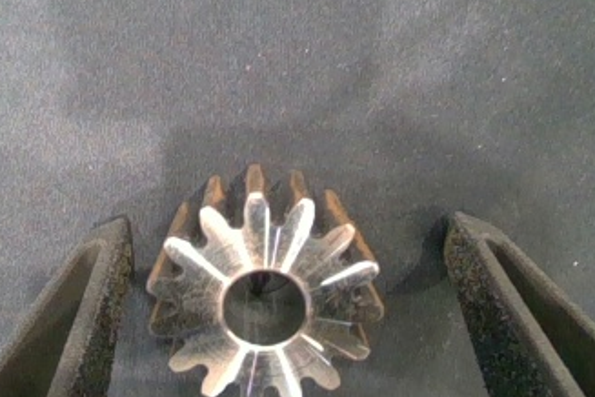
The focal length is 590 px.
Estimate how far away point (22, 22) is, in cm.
11.1
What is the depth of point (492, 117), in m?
0.115
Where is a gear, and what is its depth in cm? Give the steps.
Pixel: (262, 290)
Edge pixels: (252, 166), (272, 387)
Span in pixels = sqrt((272 - 252)^2 + (387 - 166)^2) = 222 px
True span: about 4.3 cm
Distance from the camera = focal length * true span / span in pixels = 590 * 4.3 / 222 = 11.4 cm
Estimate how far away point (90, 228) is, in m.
0.126
